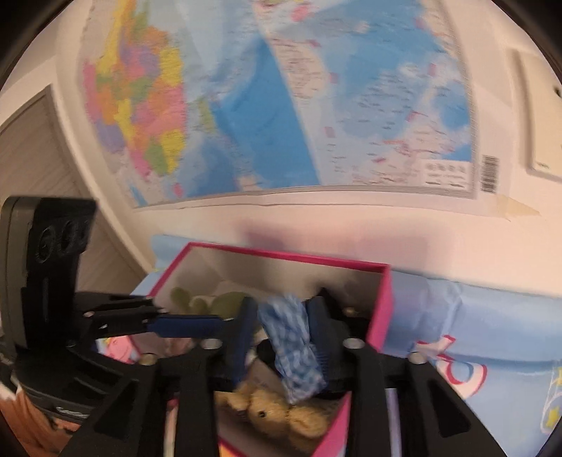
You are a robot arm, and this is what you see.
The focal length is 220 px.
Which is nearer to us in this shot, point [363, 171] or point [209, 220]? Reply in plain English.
It looks like point [363, 171] is nearer.

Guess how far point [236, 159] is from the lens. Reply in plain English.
Estimated at 22.1 centimeters.

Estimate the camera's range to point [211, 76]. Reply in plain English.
Its depth is about 15.4 centimeters.

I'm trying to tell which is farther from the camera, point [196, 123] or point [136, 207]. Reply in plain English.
I'd go with point [136, 207].

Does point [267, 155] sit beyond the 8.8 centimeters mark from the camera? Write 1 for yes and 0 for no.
1

